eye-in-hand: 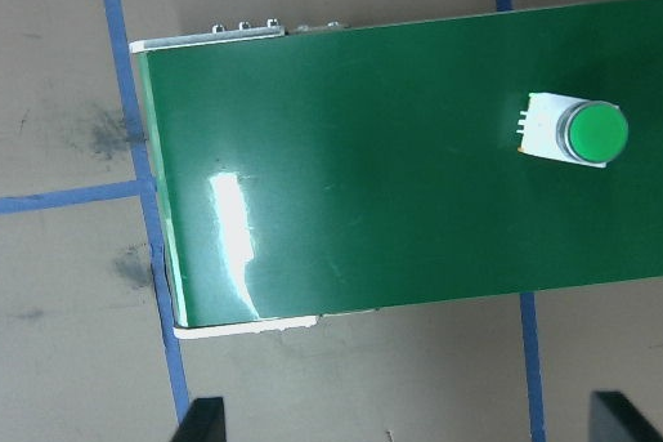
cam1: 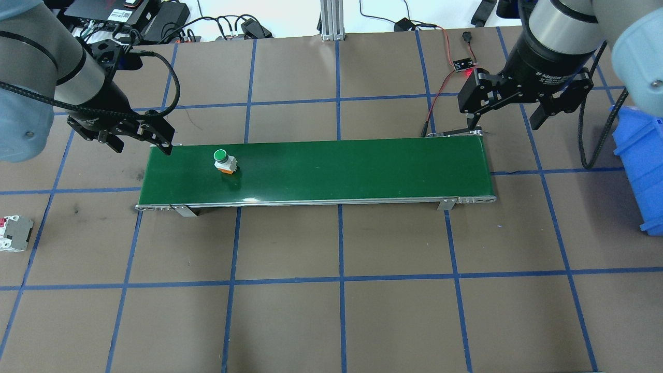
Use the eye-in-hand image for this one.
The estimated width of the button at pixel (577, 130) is 2.7 centimetres.
